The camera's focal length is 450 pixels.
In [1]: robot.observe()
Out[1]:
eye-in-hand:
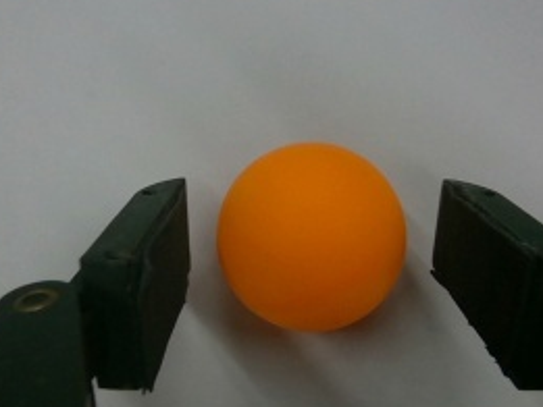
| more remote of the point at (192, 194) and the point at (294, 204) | The point at (192, 194) |
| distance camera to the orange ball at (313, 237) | 0.08 m |
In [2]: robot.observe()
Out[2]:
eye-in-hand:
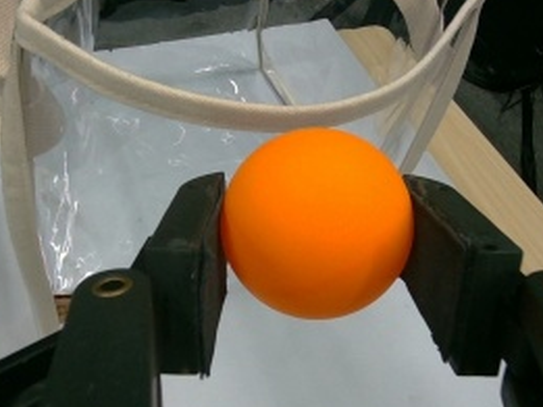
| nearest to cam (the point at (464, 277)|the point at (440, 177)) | The point at (464, 277) |
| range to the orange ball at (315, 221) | 0.08 m |
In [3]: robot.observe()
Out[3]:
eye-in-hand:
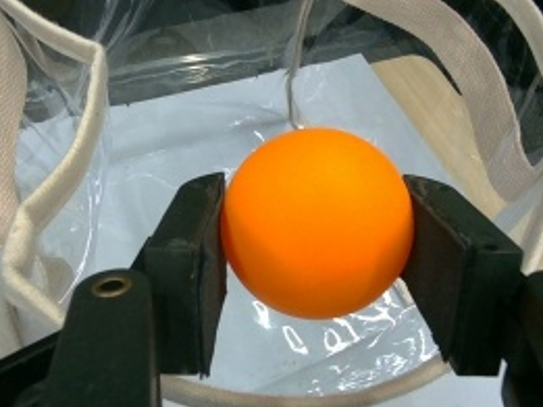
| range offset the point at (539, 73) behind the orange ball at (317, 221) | 0.11 m |
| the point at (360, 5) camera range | 0.27 m |
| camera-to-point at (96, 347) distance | 0.06 m |
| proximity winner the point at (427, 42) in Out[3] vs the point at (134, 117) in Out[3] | The point at (427, 42) in Out[3] |
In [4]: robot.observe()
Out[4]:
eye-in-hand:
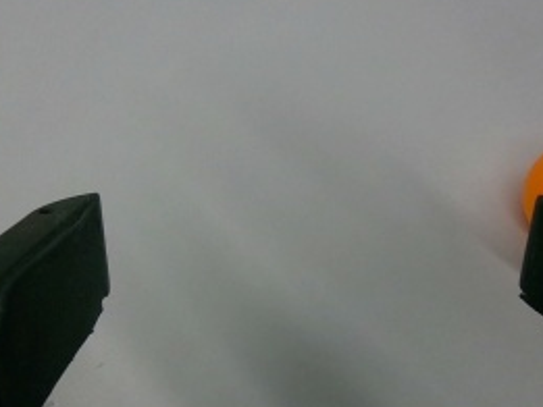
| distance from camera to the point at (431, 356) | 0.15 m |
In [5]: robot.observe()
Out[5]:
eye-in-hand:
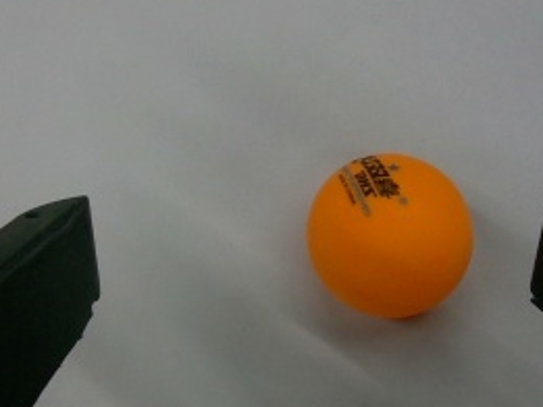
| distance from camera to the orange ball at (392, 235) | 0.10 m |
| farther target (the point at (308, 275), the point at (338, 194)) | The point at (308, 275) |
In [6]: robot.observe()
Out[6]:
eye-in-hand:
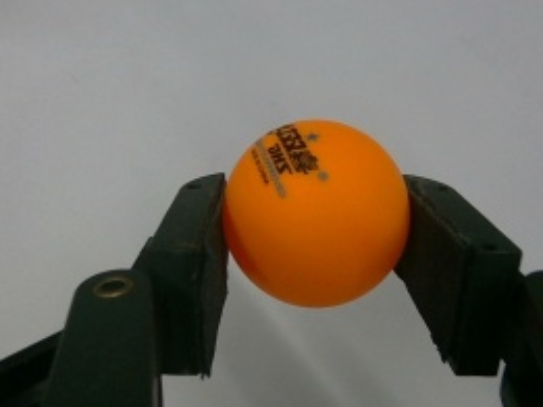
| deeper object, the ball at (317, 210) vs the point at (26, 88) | The point at (26, 88) |
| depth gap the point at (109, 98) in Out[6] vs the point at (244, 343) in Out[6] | 0.04 m |
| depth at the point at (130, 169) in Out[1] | 0.12 m |
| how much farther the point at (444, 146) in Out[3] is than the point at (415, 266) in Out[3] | 0.35 m |
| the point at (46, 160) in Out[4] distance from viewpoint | 0.18 m |
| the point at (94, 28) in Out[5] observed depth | 0.17 m |
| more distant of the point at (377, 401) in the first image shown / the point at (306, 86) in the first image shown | The point at (306, 86) in the first image shown |
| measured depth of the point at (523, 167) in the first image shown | 0.13 m |
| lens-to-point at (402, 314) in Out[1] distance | 0.11 m |
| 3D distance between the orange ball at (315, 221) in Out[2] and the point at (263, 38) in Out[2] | 0.43 m |
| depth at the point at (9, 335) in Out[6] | 0.16 m |
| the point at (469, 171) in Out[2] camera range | 0.45 m |
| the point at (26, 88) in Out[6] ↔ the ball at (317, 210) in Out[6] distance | 0.19 m |
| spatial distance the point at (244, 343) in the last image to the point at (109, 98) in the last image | 0.12 m |
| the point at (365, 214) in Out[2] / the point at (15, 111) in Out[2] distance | 0.13 m |
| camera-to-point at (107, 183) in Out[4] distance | 0.17 m |
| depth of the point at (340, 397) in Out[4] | 0.14 m |
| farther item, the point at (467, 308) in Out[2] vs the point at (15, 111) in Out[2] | The point at (15, 111) in Out[2] |
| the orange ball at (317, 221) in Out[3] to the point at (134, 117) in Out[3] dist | 0.35 m |
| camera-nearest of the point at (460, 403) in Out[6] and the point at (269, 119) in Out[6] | The point at (460, 403) in Out[6] |
